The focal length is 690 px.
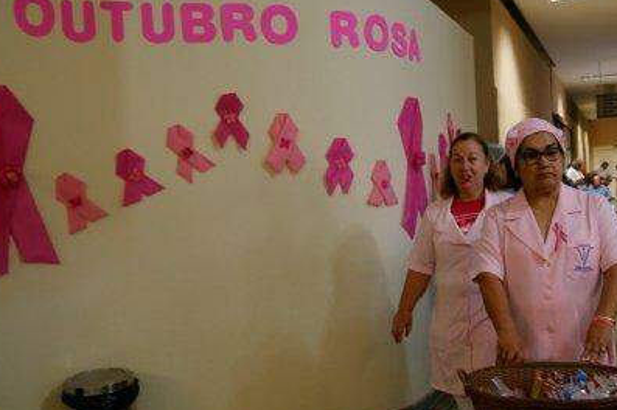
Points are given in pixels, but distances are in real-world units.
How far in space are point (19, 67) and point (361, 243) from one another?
1862mm

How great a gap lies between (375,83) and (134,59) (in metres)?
1.28

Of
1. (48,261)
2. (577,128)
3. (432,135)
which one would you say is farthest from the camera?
(577,128)

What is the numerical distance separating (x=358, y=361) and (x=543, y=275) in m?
1.85

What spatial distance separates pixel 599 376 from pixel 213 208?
2.25 meters

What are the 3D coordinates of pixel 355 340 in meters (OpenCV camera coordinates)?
(0.26, 0.76, 3.79)

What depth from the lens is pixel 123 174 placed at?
11.3ft

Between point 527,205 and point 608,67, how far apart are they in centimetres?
1243

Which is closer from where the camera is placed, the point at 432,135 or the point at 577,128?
the point at 432,135

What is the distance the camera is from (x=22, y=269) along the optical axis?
321 centimetres

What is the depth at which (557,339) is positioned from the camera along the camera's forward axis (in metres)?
2.14

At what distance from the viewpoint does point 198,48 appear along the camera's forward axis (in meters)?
3.56

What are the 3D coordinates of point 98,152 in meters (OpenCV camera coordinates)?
(-0.99, -0.24, 3.42)

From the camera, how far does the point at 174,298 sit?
3.57 metres

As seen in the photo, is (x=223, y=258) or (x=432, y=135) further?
(x=432, y=135)

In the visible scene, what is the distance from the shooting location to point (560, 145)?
215 centimetres

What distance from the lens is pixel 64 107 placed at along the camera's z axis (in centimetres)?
335

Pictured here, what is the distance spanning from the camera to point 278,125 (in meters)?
3.64

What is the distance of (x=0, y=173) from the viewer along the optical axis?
3145mm

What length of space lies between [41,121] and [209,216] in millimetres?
881

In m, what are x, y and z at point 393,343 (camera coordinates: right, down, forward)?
(0.49, 0.80, 3.93)

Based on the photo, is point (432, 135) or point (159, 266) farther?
point (432, 135)

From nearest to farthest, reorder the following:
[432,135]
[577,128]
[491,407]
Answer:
[491,407]
[432,135]
[577,128]
